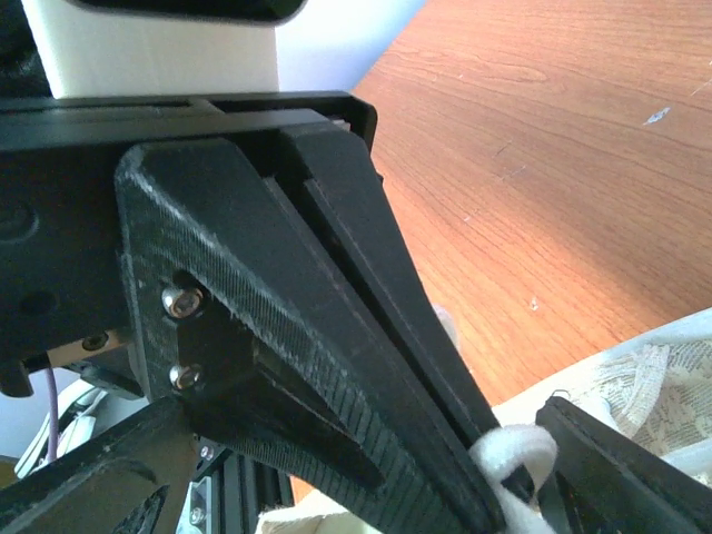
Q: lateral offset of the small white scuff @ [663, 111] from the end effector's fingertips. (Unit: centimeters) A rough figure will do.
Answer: 16 cm right.
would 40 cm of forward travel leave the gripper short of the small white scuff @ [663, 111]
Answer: No.
